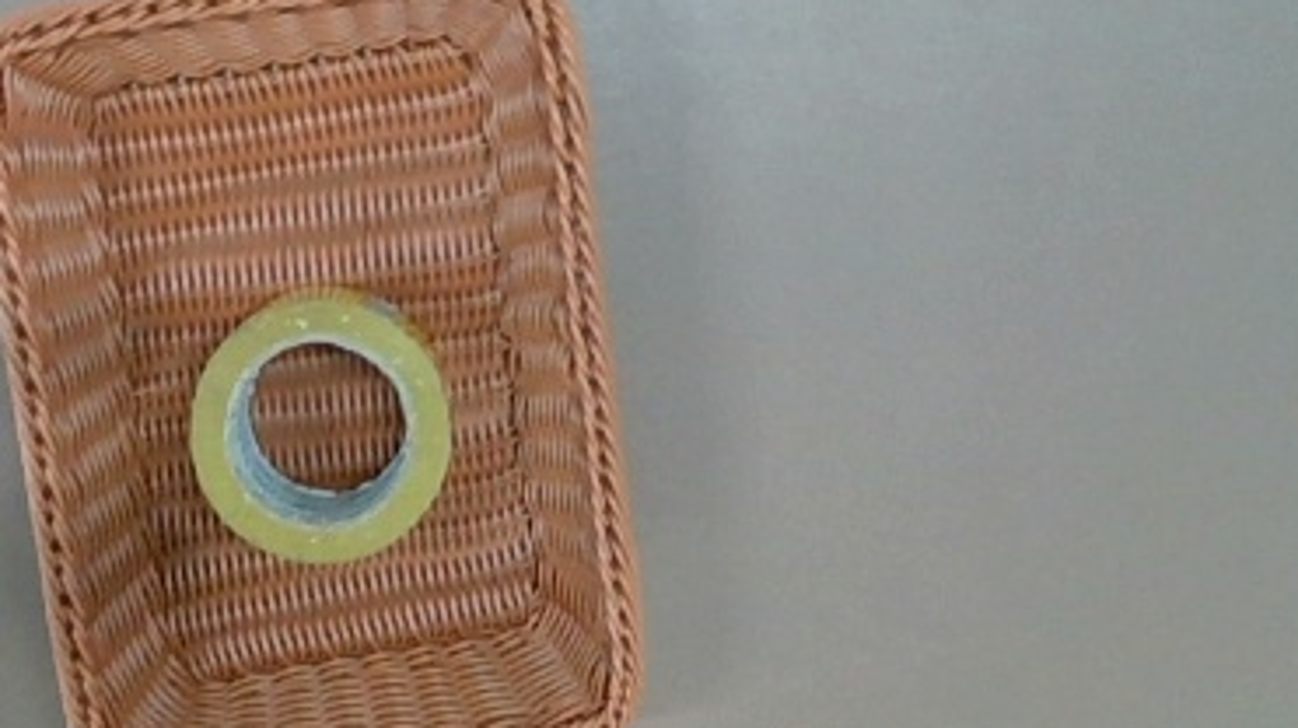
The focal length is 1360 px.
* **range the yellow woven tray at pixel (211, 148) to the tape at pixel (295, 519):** 0.17 m
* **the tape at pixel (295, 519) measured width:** 0.11 m
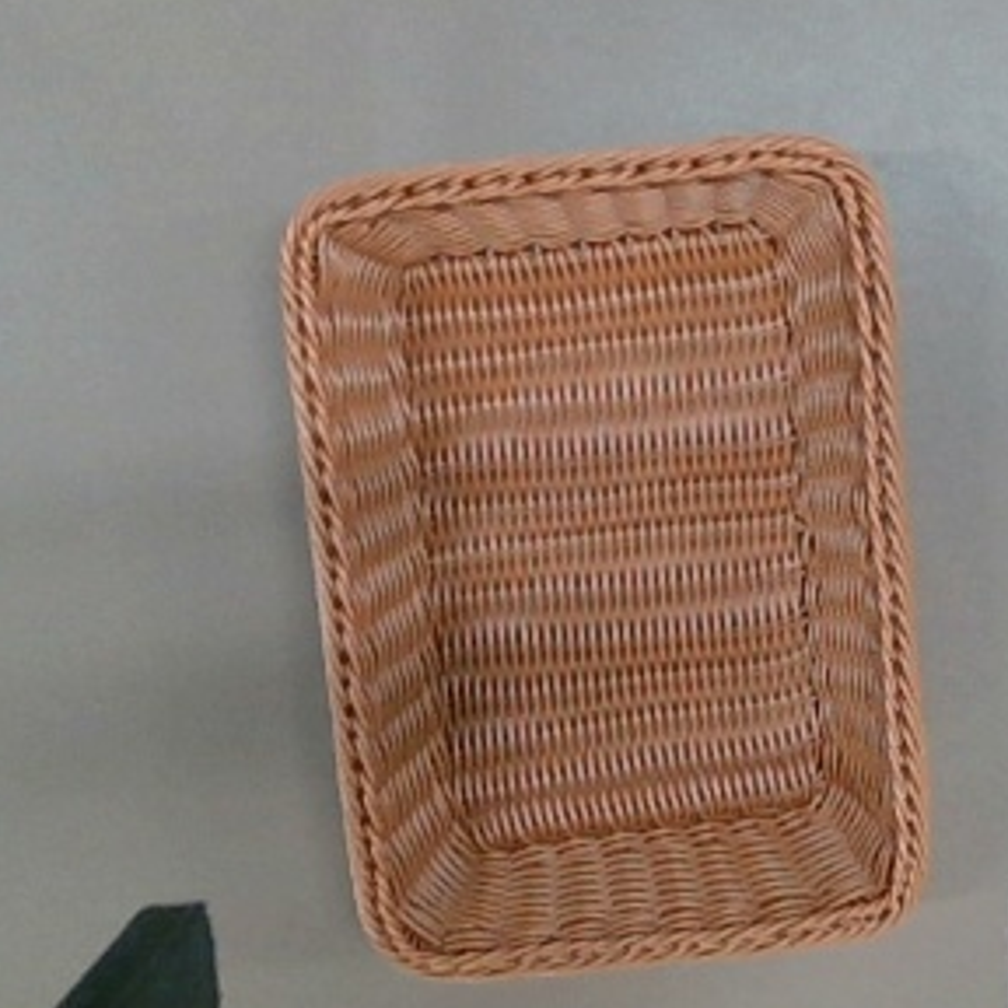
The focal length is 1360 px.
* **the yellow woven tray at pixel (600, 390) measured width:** 0.24 m
